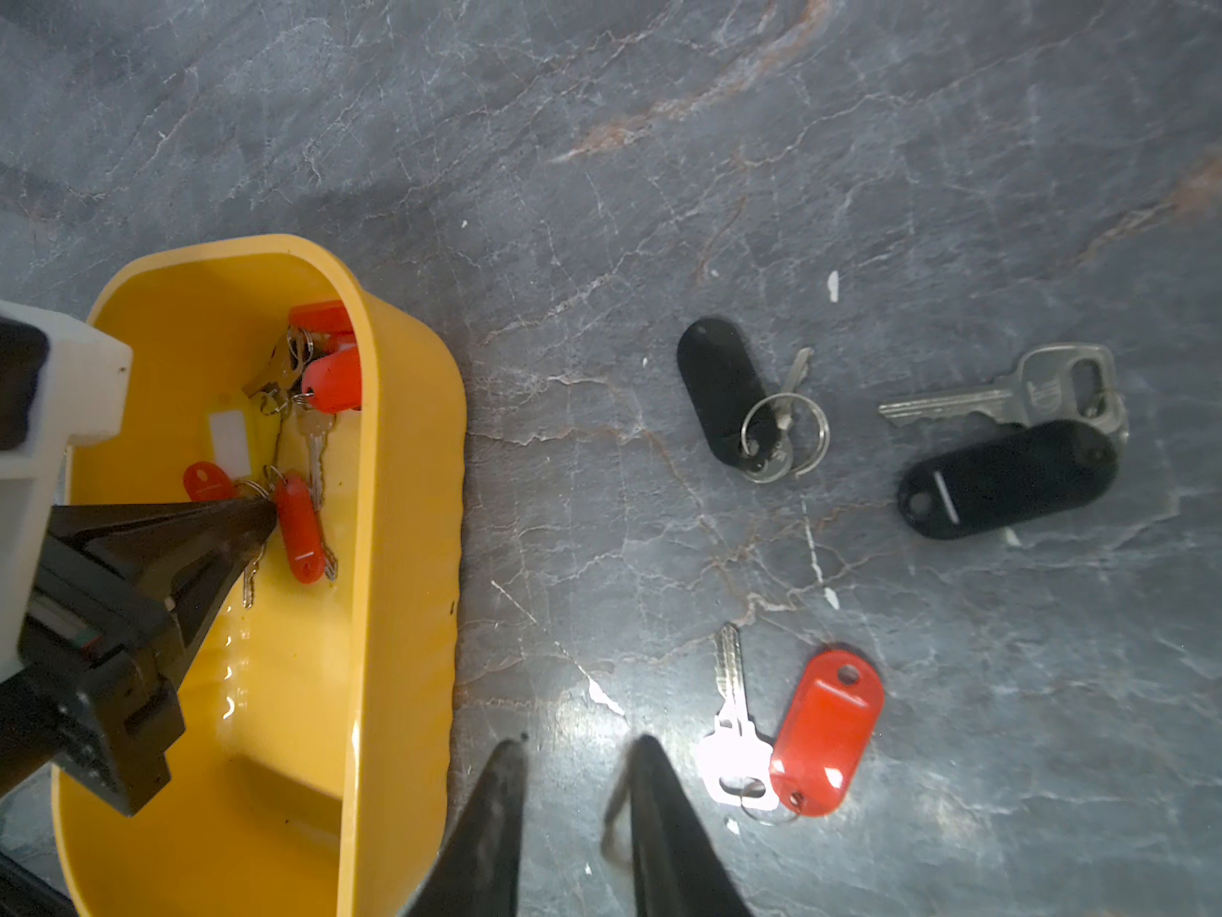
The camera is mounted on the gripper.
Please estimate the real-world length of the red-tagged key located at (833, 714), taking its longest visible dimension. Report lengths in millimetres. No need to be exact.
Roughly 50 millimeters
For this image, determine the depth of the black tag located at (1037, 472). Report lengths in millimetres. No need to be exact.
Roughly 136 millimeters
hey which is further back, the red-tagged key located at (833, 714) or the shallow mustard-yellow plastic storage box
The shallow mustard-yellow plastic storage box
Let me check the distance from the black tag located at (1037, 472) to the shallow mustard-yellow plastic storage box located at (294, 819). Report lengths in millimetres. No need to be exact.
Roughly 316 millimeters
